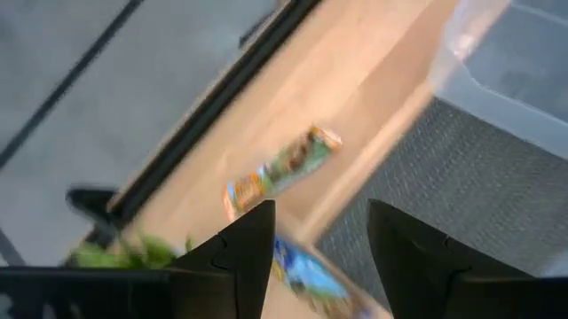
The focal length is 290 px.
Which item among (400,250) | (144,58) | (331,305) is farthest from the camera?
(144,58)

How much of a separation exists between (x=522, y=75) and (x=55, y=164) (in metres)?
1.57

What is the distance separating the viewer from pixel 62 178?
1219mm

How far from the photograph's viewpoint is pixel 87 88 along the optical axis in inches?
50.16

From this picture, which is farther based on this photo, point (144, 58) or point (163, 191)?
point (144, 58)

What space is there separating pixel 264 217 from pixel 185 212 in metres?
0.25

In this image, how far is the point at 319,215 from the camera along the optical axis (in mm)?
286

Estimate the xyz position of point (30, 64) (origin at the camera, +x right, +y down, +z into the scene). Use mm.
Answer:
(-1249, -478, 1386)

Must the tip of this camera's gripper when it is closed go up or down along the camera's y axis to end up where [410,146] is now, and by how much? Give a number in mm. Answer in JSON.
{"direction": "up", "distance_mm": 34}

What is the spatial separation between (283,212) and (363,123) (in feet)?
0.40

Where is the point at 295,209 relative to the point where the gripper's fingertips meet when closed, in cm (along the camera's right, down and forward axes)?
(-0.2, 2.9, 18.1)

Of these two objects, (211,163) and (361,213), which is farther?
(211,163)

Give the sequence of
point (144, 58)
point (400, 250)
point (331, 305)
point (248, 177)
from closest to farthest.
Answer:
point (400, 250)
point (331, 305)
point (248, 177)
point (144, 58)

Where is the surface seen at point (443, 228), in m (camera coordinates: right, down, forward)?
(0.146, 0.062, 0.265)

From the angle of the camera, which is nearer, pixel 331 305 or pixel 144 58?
pixel 331 305

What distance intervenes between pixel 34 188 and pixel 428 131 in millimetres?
1583

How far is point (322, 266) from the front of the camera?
277 millimetres

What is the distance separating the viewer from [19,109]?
53.03 inches

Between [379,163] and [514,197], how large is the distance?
123mm

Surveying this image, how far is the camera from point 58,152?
4.090ft

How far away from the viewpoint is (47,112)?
1.28m

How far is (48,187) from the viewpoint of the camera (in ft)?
4.04

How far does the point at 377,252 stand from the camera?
0.09 m

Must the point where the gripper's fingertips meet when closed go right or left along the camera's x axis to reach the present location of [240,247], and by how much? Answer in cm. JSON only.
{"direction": "left", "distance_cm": 2.1}

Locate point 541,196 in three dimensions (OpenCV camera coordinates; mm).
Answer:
(230, 31, 256)

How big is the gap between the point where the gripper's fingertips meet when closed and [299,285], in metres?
0.18

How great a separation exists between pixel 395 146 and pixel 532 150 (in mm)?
121
